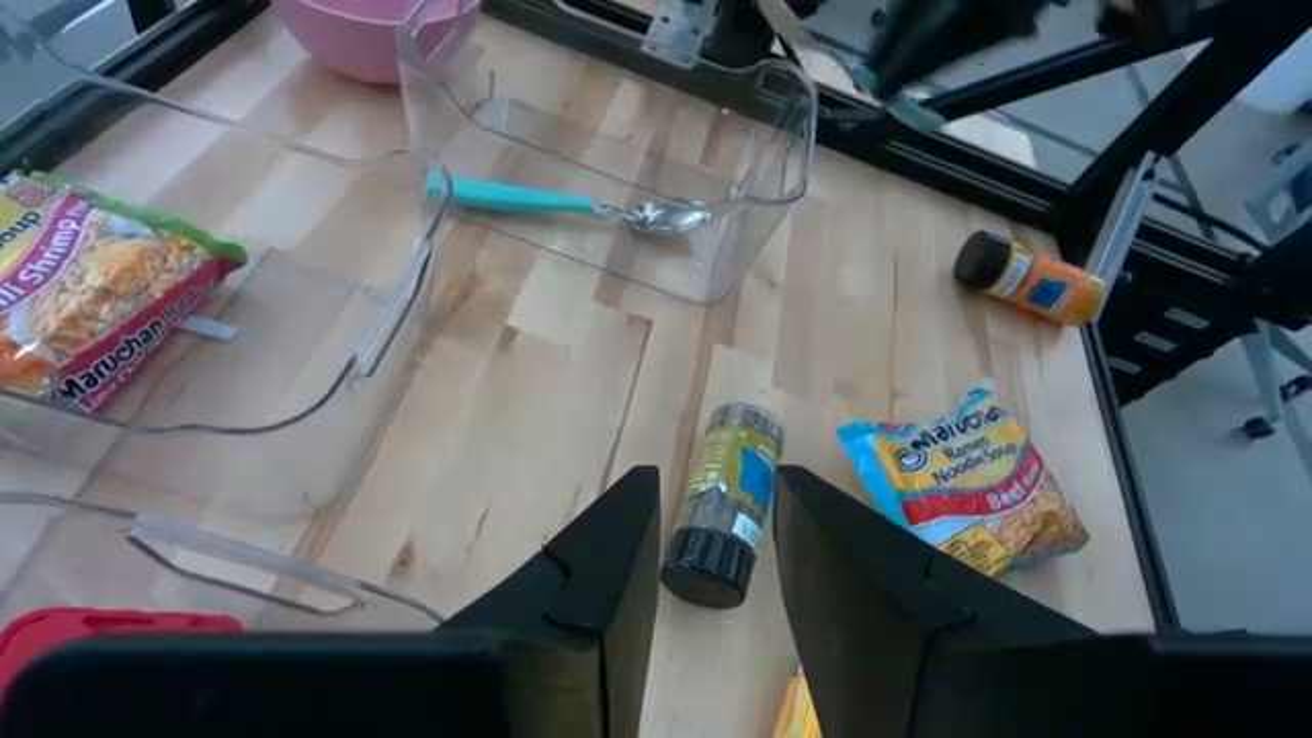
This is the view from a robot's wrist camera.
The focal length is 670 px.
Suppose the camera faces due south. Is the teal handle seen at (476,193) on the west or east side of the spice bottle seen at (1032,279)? east
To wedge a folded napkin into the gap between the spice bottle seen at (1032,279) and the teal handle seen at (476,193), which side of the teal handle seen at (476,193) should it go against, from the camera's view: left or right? right
